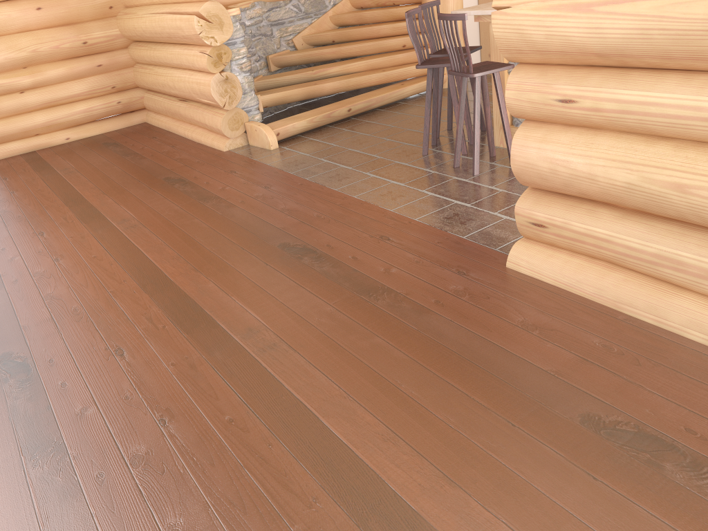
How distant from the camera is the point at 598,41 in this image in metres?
2.80

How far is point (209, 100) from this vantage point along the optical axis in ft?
23.4

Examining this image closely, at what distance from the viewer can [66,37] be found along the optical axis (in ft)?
28.2

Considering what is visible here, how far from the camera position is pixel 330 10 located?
8879mm

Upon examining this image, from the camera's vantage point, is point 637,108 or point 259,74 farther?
point 259,74

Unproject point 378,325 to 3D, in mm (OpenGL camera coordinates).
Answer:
(136, -331, -3395)

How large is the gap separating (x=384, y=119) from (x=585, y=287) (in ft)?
15.5

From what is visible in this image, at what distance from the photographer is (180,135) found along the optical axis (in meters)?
8.38

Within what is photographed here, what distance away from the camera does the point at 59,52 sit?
8.63 metres

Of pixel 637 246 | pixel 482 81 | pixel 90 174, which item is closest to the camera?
pixel 637 246

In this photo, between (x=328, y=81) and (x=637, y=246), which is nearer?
(x=637, y=246)

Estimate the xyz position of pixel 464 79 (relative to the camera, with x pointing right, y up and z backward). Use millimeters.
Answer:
(936, 1576, -5207)

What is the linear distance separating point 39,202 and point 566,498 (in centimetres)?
613

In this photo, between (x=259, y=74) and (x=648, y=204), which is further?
(x=259, y=74)

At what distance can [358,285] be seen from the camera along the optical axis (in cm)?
383

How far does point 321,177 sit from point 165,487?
12.5ft

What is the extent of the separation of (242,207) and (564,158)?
3054 millimetres

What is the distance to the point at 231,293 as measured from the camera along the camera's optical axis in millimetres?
3988

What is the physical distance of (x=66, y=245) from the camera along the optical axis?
523 centimetres

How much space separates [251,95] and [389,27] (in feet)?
8.02

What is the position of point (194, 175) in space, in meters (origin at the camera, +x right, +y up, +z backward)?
(-1.71, 0.97, -6.56)

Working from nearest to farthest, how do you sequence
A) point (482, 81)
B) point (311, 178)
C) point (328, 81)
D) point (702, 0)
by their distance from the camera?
point (702, 0)
point (482, 81)
point (311, 178)
point (328, 81)

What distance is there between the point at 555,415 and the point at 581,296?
995 millimetres
